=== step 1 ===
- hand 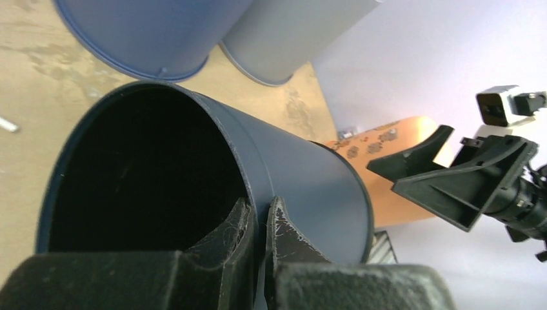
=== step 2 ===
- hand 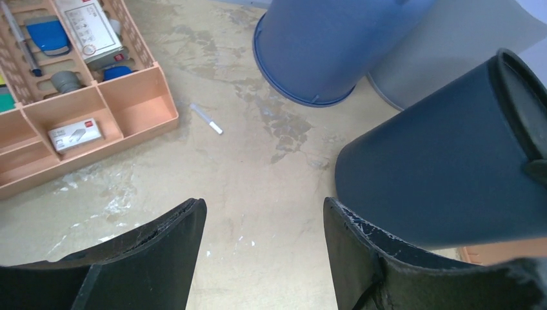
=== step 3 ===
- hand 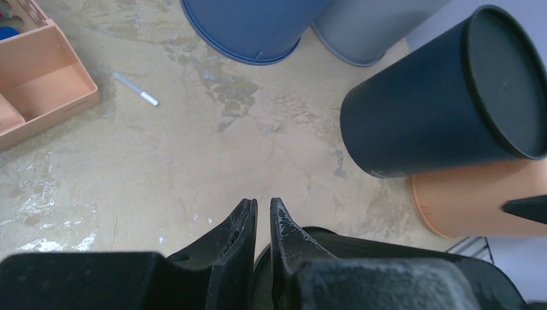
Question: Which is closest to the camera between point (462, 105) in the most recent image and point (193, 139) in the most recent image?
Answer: Point (462, 105) in the most recent image is in front.

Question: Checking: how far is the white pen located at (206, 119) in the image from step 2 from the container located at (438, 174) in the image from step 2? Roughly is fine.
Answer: ~357 mm

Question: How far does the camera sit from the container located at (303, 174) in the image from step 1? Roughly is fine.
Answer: Roughly 191 mm from the viewpoint.

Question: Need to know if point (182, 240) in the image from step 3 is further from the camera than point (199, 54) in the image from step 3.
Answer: no

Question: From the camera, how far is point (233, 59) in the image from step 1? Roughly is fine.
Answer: Roughly 569 mm from the viewpoint.

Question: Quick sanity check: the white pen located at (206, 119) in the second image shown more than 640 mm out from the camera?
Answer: no

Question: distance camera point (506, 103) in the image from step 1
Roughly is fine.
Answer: Roughly 296 mm from the viewpoint.

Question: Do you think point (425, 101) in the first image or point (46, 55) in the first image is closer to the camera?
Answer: Closer: point (46, 55) in the first image

